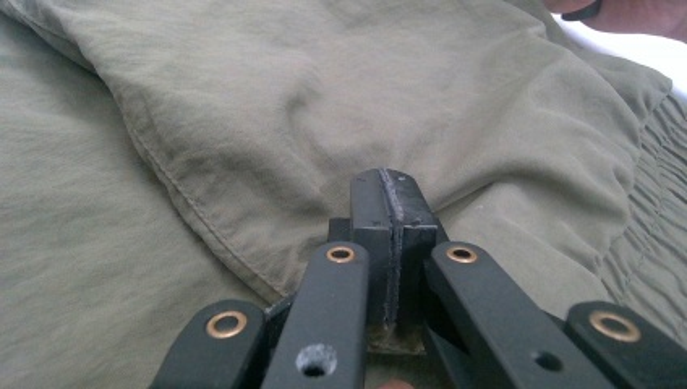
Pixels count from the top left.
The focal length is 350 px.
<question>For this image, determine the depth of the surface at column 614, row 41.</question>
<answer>29.8 centimetres.</answer>
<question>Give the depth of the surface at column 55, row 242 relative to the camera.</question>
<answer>9.7 centimetres.</answer>
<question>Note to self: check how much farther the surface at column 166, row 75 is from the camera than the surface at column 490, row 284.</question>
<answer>3.7 centimetres.</answer>
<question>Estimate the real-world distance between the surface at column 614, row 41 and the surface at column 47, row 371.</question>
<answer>40.9 centimetres.</answer>
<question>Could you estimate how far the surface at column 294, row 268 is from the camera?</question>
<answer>9.3 centimetres.</answer>
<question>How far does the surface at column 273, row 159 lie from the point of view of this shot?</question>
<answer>9.8 centimetres.</answer>
